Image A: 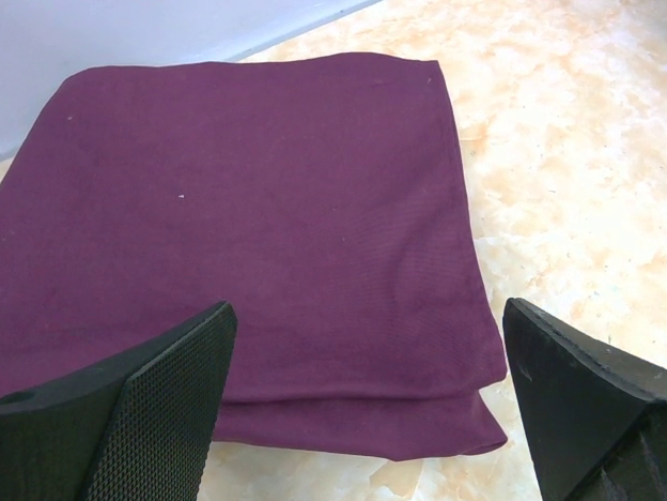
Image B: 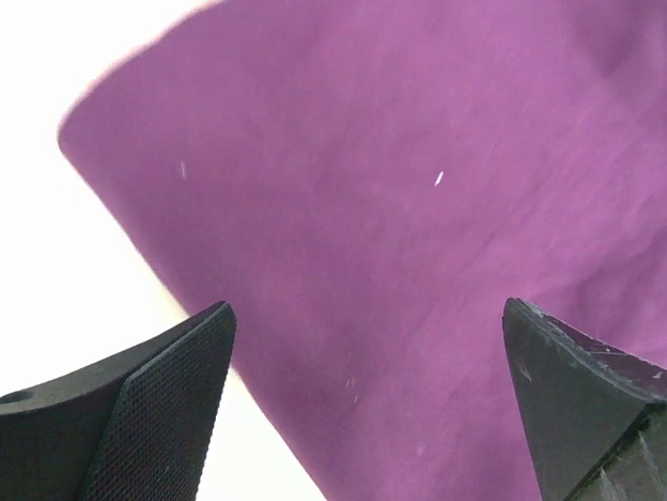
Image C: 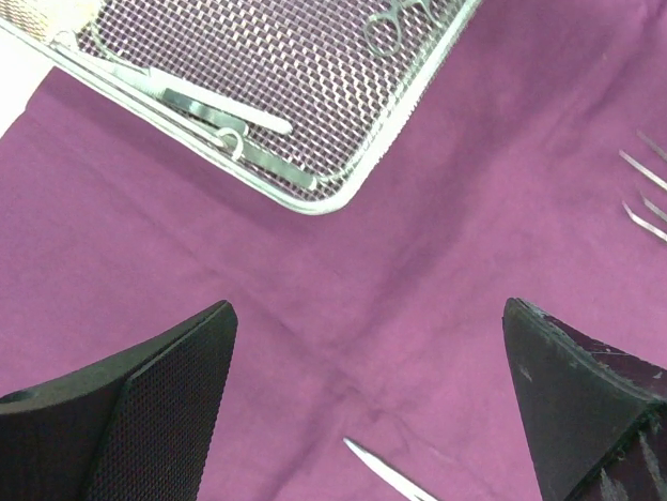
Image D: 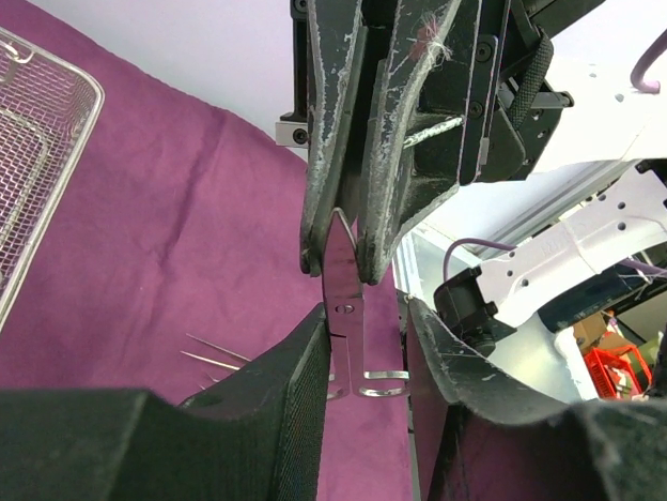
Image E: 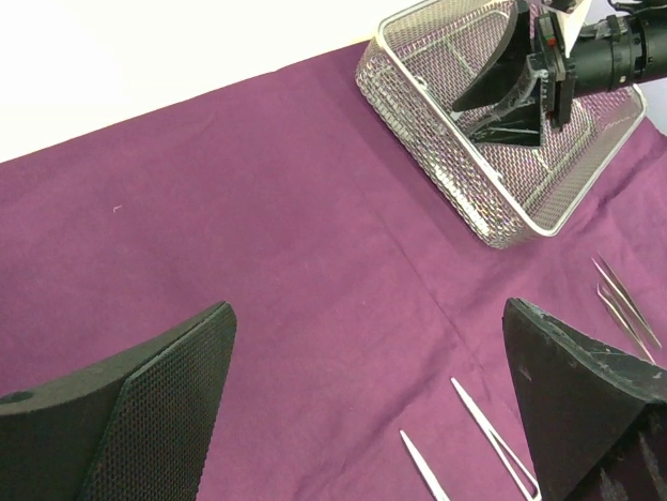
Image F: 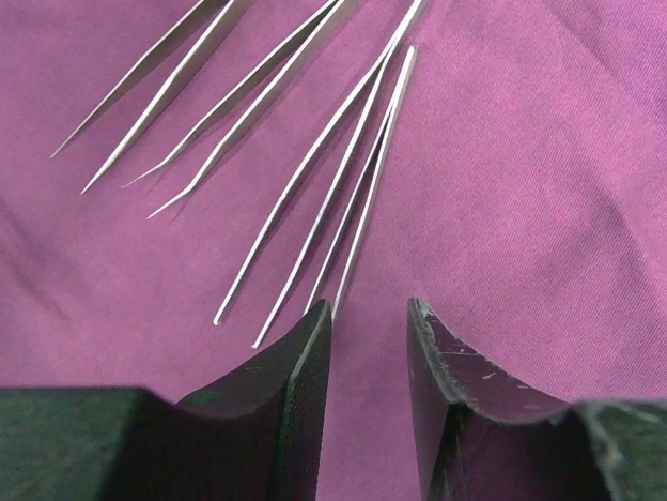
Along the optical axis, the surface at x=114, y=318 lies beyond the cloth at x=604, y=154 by 4.8 cm.
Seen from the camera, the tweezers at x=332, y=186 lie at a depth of 15.5 cm.
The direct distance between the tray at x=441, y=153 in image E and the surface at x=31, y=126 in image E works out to 32.0 cm.
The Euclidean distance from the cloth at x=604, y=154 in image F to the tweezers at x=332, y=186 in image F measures 8.6 cm.
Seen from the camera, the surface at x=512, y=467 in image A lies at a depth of 30.5 cm.
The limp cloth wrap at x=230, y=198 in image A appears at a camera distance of 37.0 cm.
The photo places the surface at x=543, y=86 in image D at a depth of 26.7 cm.
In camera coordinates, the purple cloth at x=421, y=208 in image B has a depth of 24.4 cm.
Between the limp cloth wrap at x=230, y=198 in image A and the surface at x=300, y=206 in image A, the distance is 5.7 cm.
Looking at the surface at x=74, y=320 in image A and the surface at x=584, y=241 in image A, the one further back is the surface at x=584, y=241 in image A.
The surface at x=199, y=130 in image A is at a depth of 39.9 cm.
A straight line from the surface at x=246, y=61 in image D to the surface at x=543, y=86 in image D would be 44.5 cm long.
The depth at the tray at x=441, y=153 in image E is 42.1 cm.
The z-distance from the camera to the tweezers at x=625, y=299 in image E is 52.2 cm.
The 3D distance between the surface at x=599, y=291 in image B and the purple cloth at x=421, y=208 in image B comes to 11.4 cm.
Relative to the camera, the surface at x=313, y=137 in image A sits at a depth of 38.4 cm.
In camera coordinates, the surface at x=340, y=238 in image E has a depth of 39.5 cm.
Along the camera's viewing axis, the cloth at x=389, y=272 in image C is 30.5 cm out.
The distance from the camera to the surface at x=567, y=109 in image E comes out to 38.6 cm.
